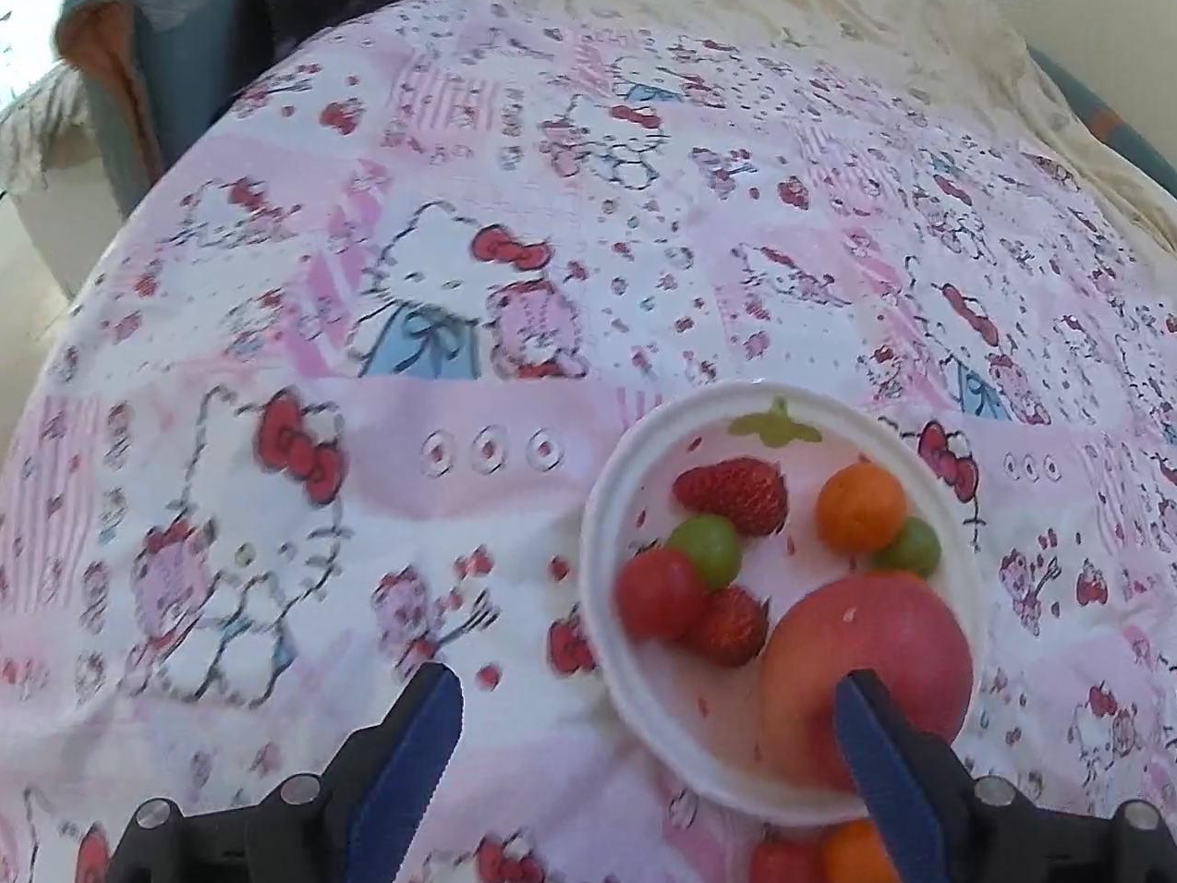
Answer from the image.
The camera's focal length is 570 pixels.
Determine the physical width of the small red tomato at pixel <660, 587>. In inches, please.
Roughly 1.3 in.
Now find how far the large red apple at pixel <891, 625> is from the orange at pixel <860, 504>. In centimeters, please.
It comes to 8.1 cm.
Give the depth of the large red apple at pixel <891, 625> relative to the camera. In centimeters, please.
Estimated at 17.2 cm.
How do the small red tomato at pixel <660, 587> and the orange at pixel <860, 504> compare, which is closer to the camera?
The small red tomato.
